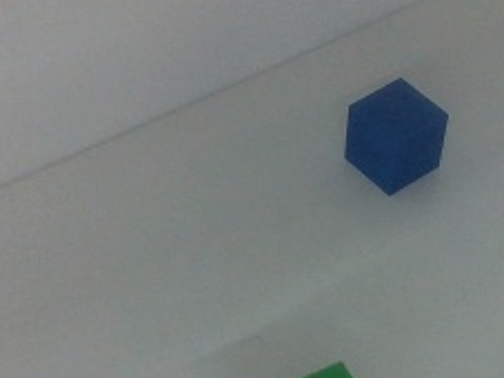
To grasp the blue cube, the gripper must open about 75mm.
In this image, the depth of the blue cube is roughly 707mm.
